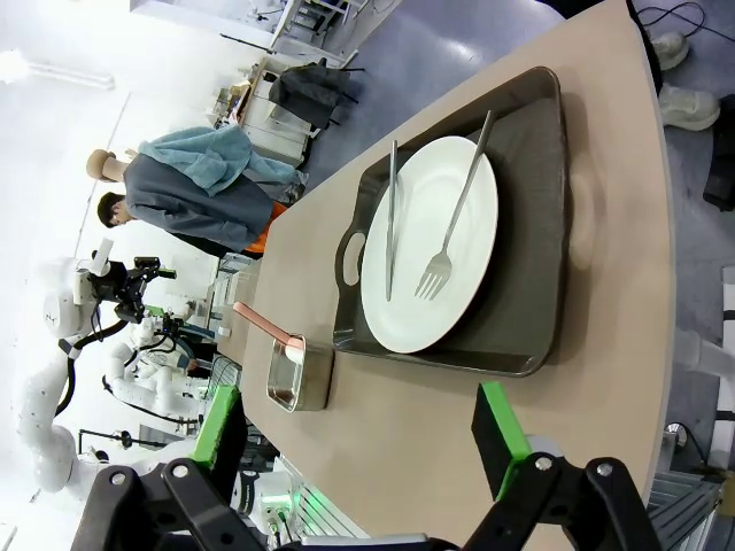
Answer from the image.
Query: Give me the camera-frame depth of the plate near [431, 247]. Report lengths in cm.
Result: It's roughly 46.6 cm from the lens.
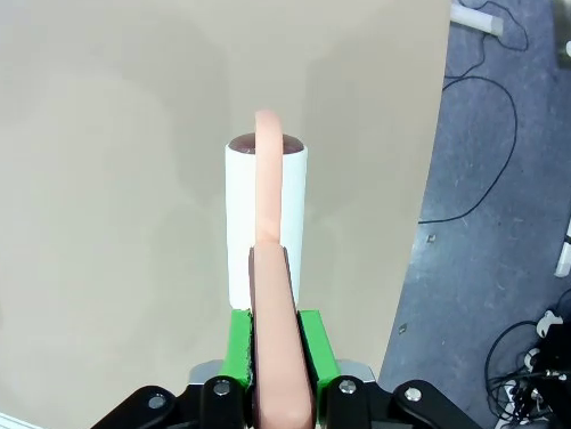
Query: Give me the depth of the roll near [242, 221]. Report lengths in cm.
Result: It's roughly 20.8 cm from the lens.
